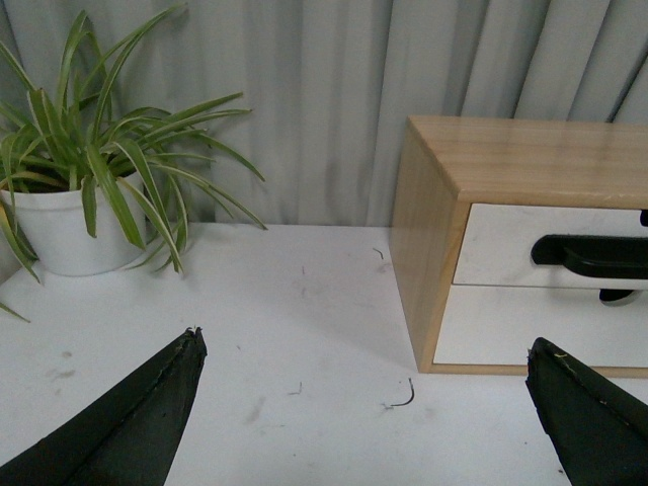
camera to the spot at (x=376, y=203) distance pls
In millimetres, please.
667 millimetres

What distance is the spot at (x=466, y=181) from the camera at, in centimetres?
33.0 centimetres

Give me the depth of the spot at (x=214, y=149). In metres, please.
0.619 metres

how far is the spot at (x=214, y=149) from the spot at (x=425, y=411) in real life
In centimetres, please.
46.9 centimetres

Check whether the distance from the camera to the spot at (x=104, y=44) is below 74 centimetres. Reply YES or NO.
YES

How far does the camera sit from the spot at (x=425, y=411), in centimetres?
38.7 centimetres

